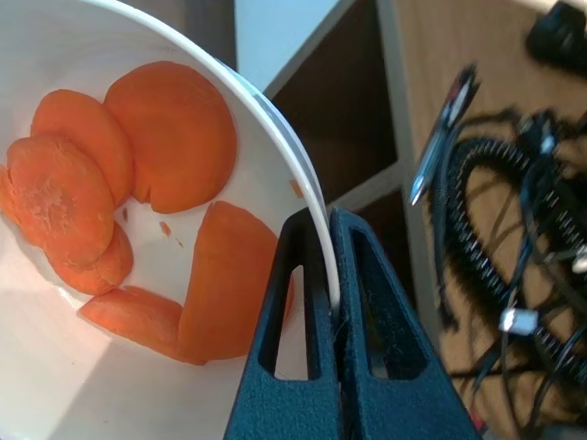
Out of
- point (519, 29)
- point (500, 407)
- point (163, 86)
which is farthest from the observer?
point (519, 29)

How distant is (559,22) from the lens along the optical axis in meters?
0.46

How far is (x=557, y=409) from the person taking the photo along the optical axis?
12.49 inches

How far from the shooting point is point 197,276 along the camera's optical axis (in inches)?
5.89

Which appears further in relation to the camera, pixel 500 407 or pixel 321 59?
pixel 321 59

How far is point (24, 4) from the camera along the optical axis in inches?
3.90

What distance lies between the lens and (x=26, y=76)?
127 mm

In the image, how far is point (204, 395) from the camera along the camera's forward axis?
0.15 m

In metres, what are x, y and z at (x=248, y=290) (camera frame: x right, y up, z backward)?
(-0.014, -0.021, -0.149)

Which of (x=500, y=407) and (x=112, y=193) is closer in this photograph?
(x=112, y=193)

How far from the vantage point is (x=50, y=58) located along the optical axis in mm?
123

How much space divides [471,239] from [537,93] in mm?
208

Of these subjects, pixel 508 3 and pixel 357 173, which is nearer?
pixel 508 3

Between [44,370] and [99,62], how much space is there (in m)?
0.09

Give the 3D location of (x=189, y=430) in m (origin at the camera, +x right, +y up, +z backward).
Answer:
(-0.031, -0.063, -0.146)

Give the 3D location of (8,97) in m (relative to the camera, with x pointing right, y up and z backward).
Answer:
(-0.075, 0.032, -0.132)

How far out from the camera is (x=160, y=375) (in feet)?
0.52

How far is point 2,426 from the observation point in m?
0.13

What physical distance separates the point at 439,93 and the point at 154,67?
0.31 m

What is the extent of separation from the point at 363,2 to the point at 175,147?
37.3 centimetres

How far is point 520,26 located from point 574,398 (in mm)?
341

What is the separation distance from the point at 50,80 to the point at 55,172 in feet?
0.08

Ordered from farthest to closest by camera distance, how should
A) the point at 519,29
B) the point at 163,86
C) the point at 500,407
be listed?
the point at 519,29, the point at 500,407, the point at 163,86
